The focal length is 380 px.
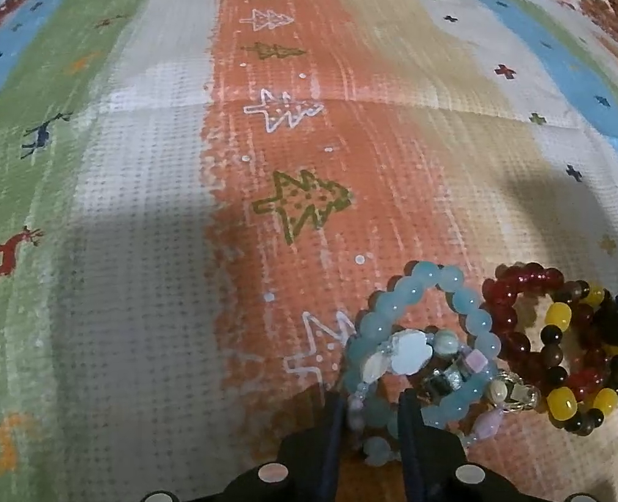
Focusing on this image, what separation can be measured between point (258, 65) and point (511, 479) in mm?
258

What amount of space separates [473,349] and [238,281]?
3.71 inches

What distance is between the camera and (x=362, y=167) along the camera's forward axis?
0.181m

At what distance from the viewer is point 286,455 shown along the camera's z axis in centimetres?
8.1

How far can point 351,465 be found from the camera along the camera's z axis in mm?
109

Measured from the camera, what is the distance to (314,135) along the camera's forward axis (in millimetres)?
189

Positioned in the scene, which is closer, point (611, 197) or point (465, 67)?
point (611, 197)

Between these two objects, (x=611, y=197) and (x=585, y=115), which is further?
(x=585, y=115)

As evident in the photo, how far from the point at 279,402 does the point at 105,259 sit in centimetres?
9.1

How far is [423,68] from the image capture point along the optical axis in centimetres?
24.7

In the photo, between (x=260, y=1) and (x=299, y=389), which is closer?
(x=299, y=389)

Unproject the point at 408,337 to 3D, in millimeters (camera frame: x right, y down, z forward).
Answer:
(35, 30, 127)

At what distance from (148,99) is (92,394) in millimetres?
159

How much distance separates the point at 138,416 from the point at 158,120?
0.482 feet

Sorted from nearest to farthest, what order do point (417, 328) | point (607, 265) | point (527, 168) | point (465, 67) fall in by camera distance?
point (417, 328), point (607, 265), point (527, 168), point (465, 67)

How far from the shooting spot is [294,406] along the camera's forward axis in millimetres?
118

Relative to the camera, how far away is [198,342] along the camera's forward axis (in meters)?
0.127

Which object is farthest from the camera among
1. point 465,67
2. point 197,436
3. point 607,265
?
point 465,67

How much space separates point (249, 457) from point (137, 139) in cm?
15.7

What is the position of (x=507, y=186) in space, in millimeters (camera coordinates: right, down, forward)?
(111, -41, 192)

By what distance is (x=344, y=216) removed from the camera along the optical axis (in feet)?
0.535

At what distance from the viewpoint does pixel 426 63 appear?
253mm

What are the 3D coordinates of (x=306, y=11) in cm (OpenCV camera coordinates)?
(-1.1, -20.7, 27.6)
